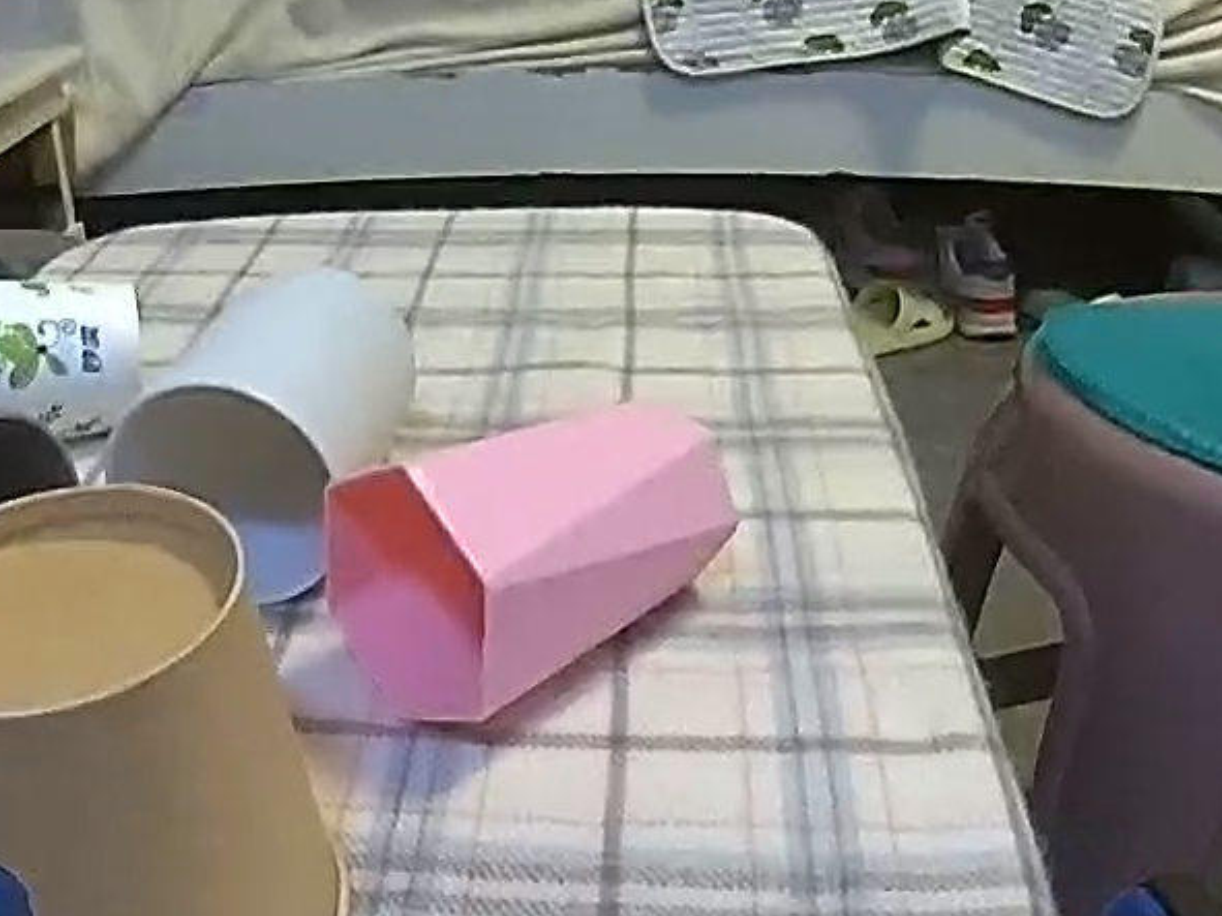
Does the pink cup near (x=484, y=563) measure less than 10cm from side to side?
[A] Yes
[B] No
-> [A] Yes
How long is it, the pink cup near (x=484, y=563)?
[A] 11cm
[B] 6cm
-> [A] 11cm
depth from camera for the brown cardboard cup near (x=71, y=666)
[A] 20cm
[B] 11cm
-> [A] 20cm
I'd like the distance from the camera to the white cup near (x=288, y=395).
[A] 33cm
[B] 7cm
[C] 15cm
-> [A] 33cm
